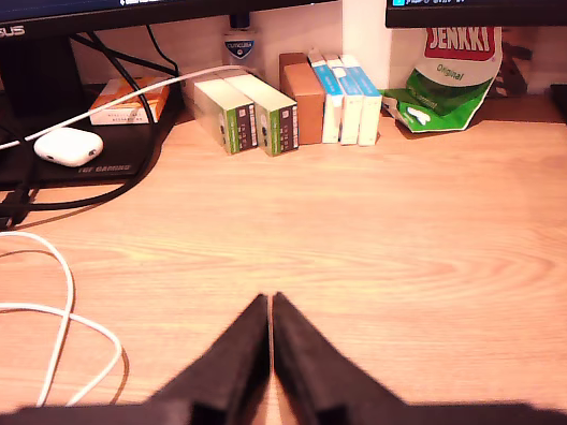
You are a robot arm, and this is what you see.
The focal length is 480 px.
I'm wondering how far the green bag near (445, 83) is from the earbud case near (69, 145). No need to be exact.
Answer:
40 cm
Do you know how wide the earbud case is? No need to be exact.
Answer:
6 cm
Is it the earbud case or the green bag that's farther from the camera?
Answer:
the green bag
